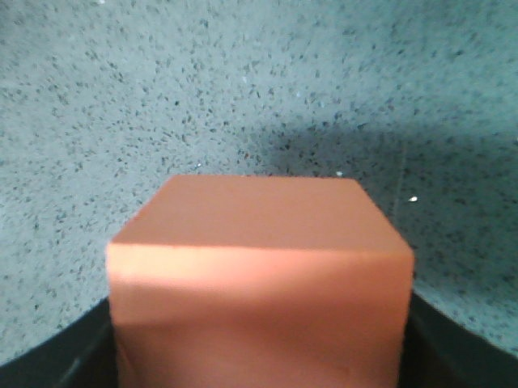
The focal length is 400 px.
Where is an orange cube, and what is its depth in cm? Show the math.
Pixel: (270, 282)
Opposite edges: (109, 281), (411, 281)
Apparent size = 411 - 109 = 302 px
True size ≈ 5.9 cm
Depth = focal length * true size / apparent size = 400 * 5.9 / 302 = 7.8 cm
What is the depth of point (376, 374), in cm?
6.4
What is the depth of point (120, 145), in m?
0.200
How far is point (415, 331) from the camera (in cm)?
7.8
